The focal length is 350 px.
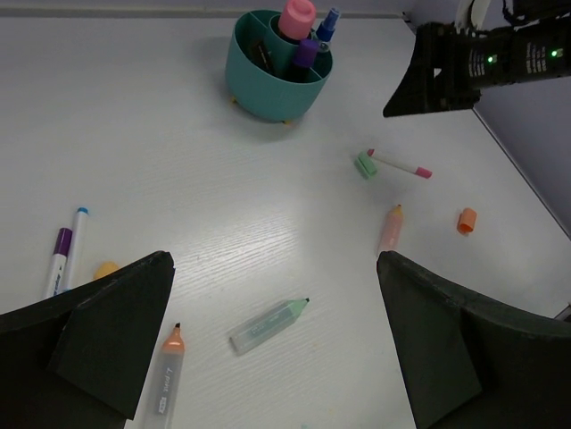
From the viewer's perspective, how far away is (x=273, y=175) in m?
0.49

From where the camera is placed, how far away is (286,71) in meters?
0.49

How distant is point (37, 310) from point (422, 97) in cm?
43.8

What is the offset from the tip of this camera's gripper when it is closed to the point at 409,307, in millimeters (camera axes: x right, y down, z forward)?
(46, 13, -34)

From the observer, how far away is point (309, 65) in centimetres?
47.2

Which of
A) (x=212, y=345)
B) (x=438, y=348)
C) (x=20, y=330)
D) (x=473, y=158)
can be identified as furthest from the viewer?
(x=473, y=158)

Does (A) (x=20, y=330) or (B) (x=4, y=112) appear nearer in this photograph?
(A) (x=20, y=330)

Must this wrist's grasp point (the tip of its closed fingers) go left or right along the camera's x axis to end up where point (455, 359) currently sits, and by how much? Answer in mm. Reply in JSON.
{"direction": "right", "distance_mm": 46}

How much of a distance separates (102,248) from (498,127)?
0.82 metres

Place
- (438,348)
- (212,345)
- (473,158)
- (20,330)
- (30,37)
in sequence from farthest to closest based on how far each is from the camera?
(473,158)
(30,37)
(212,345)
(438,348)
(20,330)

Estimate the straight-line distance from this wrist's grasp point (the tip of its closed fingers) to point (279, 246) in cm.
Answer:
29.9

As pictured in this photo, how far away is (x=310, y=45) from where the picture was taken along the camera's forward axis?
448 mm

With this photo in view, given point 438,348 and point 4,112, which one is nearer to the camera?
point 438,348

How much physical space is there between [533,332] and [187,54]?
0.59m

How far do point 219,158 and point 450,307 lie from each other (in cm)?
42.5

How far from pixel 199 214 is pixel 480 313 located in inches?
15.05

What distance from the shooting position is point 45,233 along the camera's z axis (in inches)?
14.16

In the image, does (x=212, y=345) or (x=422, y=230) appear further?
(x=422, y=230)

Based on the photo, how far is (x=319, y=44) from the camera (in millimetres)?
479

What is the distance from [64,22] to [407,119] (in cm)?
57.7

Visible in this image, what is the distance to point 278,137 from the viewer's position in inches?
20.89

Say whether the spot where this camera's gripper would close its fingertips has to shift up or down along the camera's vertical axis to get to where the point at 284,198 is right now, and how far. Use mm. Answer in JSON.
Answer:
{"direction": "up", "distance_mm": 45}

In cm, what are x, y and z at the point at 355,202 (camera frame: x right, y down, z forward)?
(10.1, -2.6, 52.3)

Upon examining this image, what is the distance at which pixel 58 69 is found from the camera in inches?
17.85

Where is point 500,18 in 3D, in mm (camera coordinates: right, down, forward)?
(443, -419, 721)

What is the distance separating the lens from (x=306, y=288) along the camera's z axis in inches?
17.08

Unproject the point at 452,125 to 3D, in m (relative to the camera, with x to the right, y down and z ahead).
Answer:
(0.334, -0.190, 0.703)
